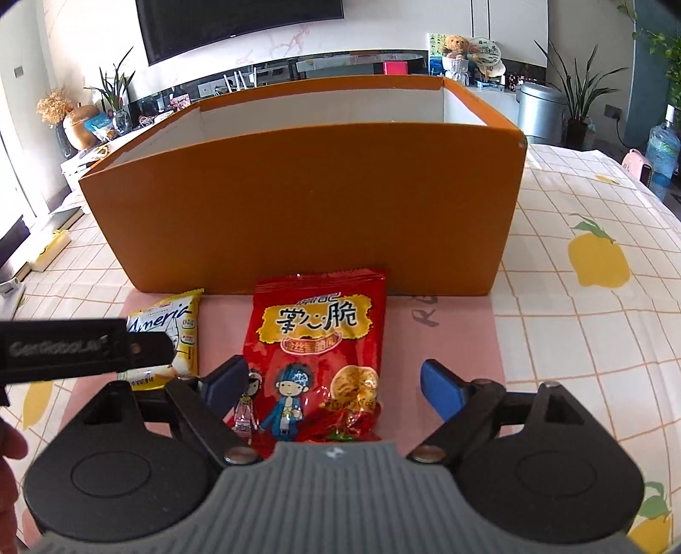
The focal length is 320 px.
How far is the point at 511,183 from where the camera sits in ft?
0.468

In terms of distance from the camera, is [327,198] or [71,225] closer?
[327,198]

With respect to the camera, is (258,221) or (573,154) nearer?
(258,221)

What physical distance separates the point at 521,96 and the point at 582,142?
56.9 centimetres

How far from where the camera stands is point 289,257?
0.194m

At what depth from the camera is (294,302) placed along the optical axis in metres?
0.178

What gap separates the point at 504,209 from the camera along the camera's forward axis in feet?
0.507

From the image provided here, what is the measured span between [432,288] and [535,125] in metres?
1.469

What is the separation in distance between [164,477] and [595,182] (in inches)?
20.06

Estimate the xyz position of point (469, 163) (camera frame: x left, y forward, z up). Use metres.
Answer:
(-0.065, 0.139, 0.061)

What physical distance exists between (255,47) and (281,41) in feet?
0.507

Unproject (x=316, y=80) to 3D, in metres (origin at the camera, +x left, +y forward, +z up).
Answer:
(0.022, 0.287, 0.219)

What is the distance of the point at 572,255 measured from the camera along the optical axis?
22.1 centimetres

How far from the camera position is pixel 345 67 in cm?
145.9

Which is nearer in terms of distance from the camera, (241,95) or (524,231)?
(524,231)

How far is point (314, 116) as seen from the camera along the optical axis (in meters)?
0.316

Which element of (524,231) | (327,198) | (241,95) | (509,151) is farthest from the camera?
(241,95)

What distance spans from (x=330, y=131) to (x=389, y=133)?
2.7 centimetres

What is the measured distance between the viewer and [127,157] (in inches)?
8.41

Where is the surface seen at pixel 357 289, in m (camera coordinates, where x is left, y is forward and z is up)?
(-0.011, 0.177, -0.001)

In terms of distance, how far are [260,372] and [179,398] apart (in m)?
0.072

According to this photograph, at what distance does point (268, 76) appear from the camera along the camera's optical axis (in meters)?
1.486

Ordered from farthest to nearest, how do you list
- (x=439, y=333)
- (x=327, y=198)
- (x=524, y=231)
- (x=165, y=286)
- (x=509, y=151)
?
(x=524, y=231) → (x=165, y=286) → (x=439, y=333) → (x=327, y=198) → (x=509, y=151)
